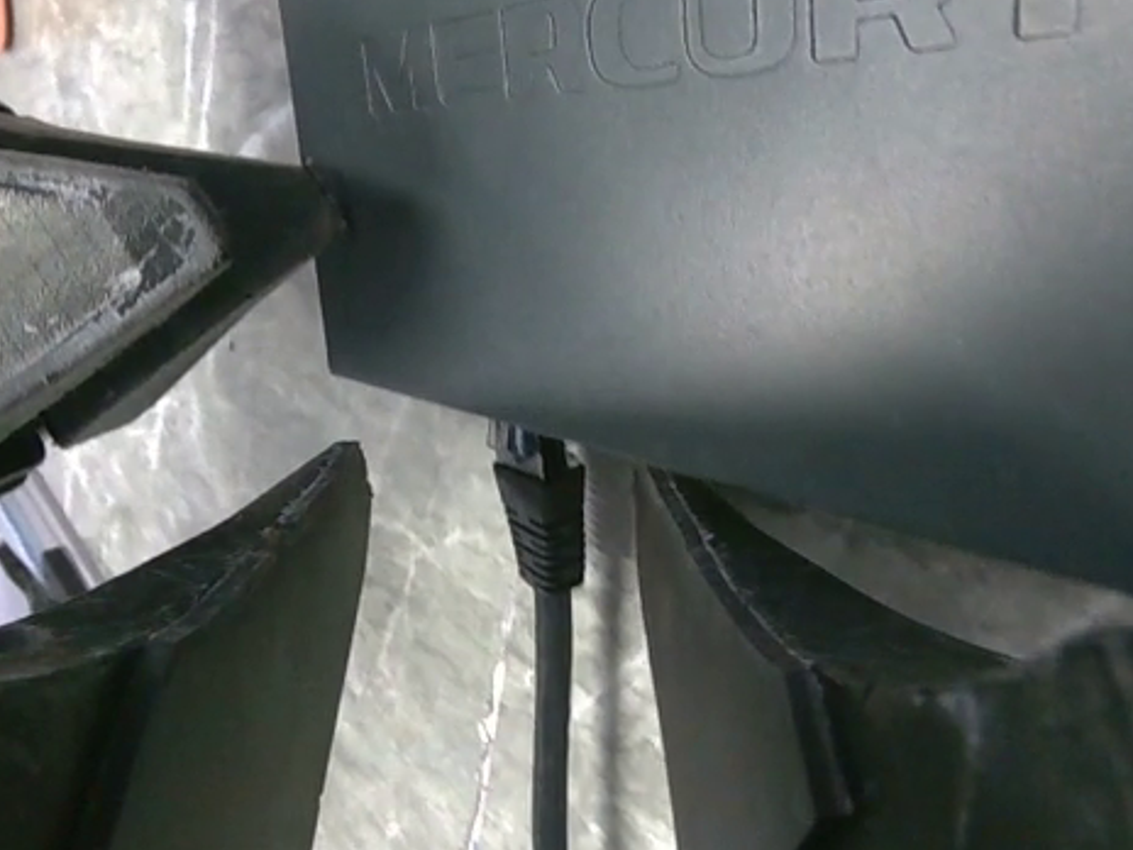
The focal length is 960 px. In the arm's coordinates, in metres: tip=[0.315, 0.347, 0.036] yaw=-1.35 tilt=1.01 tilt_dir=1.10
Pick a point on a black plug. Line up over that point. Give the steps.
Black plug: at (540, 504)
Going straight down, the gripper lands at: (514, 460)
Offset right in the picture ≈ 0.004 m
Offset up in the picture ≈ -0.006 m
Picture right, in the arm's axes = (cos(yaw), sin(yaw)) = (cos(-1.35), sin(-1.35)) = (0.219, -0.976)
Picture up, in the arm's axes = (-sin(yaw), cos(yaw)) = (0.976, 0.219)
Move = offset right * picture right + offset up * picture up = 0.004 * (0.219, -0.976) + (-0.006) * (0.976, 0.219) = (-0.005, -0.005) m
New position = tip + move = (0.315, 0.347) + (-0.005, -0.005) = (0.310, 0.342) m
Distance to move = sqrt((-0.005)^2 + (-0.005)^2) = 0.007 m
Lined up before the move (within 0.02 m)? 0.007 < 0.02, so yes
